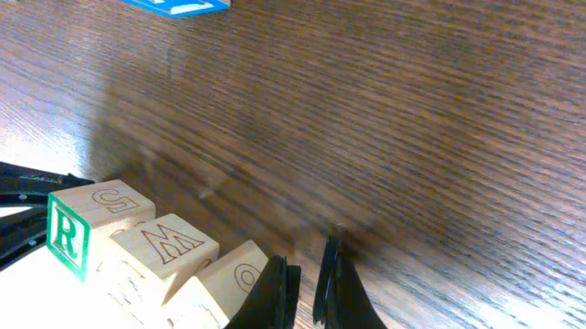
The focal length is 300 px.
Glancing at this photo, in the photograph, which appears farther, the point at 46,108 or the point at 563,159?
the point at 46,108

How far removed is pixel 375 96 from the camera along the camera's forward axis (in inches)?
3.44

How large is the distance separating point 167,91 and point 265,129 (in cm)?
5.1

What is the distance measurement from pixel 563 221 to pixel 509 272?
0.02 meters

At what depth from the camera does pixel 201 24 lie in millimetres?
112

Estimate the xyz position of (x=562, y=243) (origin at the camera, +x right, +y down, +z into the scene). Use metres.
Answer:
(0.067, 0.020, 0.072)

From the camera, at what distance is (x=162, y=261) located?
10.6 cm

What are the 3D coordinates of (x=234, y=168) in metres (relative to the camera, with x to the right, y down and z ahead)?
(-0.021, 0.002, 0.115)

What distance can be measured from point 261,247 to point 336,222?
33 mm

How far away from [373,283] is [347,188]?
1.27 inches

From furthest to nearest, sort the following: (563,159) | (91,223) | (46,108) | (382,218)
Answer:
(46,108), (91,223), (382,218), (563,159)

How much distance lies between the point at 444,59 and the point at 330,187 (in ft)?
0.16

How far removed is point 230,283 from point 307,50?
3.13 inches

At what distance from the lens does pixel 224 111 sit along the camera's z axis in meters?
0.11

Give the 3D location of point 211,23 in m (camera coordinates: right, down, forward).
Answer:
(-0.030, -0.053, 0.110)

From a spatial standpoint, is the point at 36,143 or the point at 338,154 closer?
the point at 338,154

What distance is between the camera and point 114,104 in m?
0.14

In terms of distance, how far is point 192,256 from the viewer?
113 millimetres

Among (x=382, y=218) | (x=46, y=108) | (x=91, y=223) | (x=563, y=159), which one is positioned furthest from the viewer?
(x=46, y=108)

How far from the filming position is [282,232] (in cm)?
10.9

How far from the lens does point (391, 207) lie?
0.09 metres

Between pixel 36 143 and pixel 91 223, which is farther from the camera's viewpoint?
pixel 36 143

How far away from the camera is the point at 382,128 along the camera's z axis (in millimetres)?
88
